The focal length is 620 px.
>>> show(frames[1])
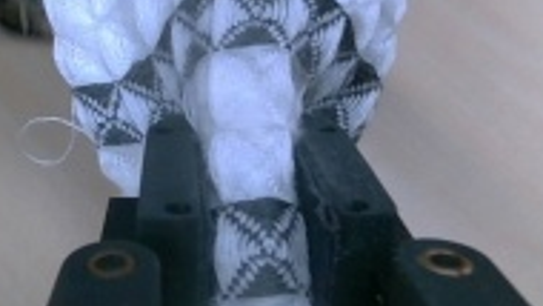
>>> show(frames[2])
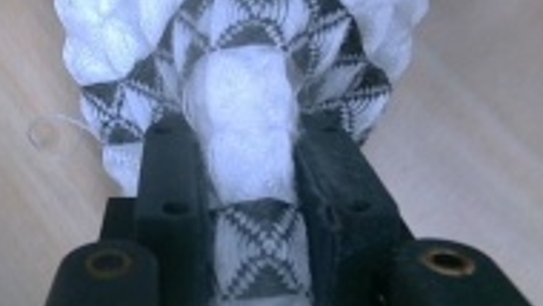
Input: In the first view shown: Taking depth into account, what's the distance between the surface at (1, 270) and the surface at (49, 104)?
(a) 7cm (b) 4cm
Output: (a) 7cm
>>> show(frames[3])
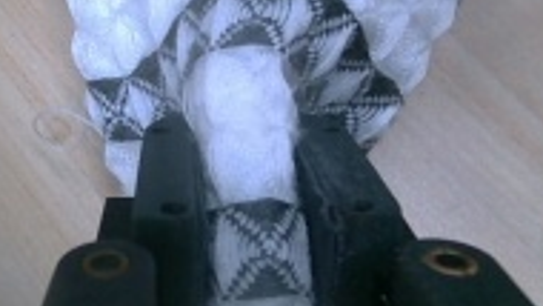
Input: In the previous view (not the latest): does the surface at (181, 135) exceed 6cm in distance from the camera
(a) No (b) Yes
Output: (b) Yes
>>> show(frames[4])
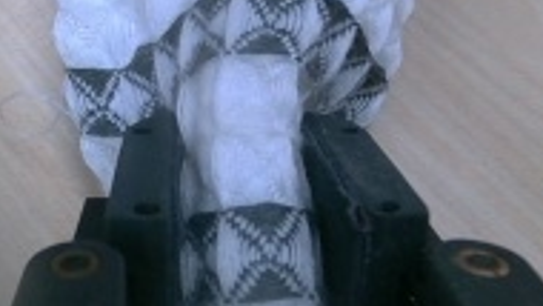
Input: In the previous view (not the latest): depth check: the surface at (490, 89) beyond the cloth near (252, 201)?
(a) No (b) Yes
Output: (b) Yes
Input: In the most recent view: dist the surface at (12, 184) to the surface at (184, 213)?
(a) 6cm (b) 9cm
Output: (a) 6cm
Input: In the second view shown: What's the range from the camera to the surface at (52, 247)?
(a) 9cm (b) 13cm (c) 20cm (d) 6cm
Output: (b) 13cm
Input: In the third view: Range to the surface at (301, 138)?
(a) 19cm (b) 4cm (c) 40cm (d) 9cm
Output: (d) 9cm
